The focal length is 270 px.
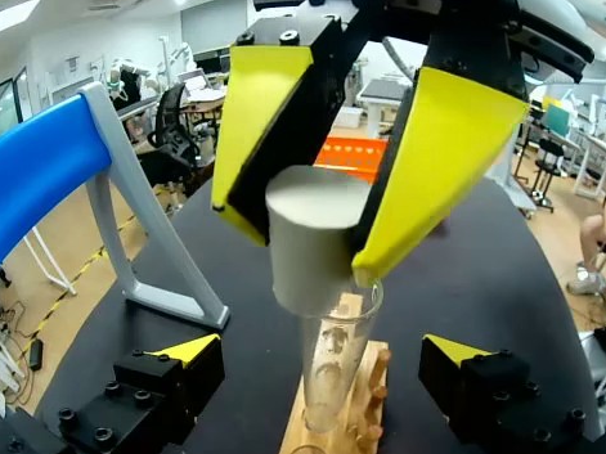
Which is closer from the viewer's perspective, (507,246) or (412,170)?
(412,170)

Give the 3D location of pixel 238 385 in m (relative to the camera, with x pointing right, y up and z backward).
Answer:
(-0.066, -0.154, -0.231)

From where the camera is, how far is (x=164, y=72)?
2.390m

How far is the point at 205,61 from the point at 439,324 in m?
6.331

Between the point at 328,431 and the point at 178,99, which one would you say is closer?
the point at 328,431

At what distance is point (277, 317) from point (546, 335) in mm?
353

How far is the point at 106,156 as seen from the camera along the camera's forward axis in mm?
169

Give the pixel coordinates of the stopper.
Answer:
(309,233)

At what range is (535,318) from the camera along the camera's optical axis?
251 mm

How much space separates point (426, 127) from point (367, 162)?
18.81 inches

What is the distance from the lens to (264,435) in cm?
18.9

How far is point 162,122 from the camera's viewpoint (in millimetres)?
1245

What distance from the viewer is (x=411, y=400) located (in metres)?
0.206

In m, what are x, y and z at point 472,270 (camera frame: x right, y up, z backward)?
(0.243, -0.061, -0.335)

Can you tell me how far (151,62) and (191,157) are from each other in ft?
14.624

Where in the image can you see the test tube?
(339, 356)

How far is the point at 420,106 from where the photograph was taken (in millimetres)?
68

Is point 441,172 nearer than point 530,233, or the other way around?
point 441,172

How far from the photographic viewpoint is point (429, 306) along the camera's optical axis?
295 millimetres
